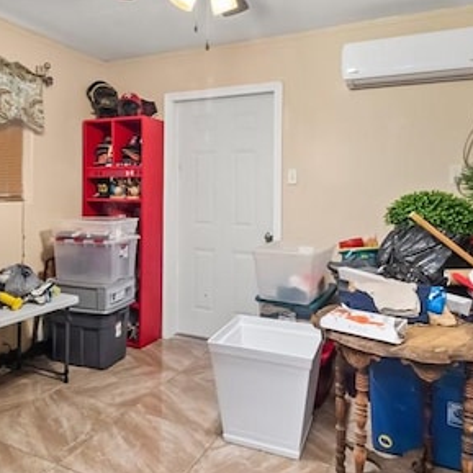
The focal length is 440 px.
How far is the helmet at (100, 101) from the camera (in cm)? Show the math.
Opposite edges: (102, 80), (102, 117)
Actual span: about 32.1 cm
Span in the image = 117 - 80 = 37 px
Depth = focal length * actual span / span in the image = 440 * 32.1 / 37 = 381.7 cm
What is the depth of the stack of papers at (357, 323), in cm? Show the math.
Opposite edges: (321, 316), (405, 333)
Actual span: about 33.8 cm
Span in the image = sqrt((405 - 321)^2 + (333 - 316)^2) = 86 px
Depth = focal length * actual span / span in the image = 440 * 33.8 / 86 = 172.9 cm
